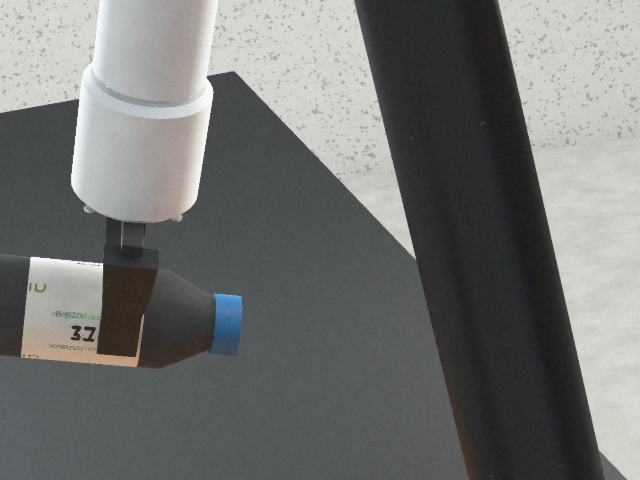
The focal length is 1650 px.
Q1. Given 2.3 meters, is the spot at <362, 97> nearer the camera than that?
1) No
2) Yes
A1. 1

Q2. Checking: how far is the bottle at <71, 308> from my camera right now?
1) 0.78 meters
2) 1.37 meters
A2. 1

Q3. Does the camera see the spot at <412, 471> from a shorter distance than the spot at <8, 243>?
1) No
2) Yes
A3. 2

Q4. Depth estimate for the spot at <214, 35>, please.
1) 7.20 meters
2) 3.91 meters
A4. 2

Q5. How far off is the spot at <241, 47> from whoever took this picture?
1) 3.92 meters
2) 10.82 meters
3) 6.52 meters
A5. 1

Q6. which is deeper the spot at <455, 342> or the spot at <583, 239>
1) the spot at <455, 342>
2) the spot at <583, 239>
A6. 2

